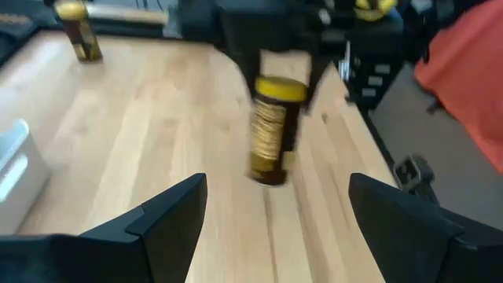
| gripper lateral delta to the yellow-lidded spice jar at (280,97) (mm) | right: 15 |
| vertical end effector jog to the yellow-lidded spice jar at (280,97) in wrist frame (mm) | up: 14 |
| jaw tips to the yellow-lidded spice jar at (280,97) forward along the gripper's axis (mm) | 148 |
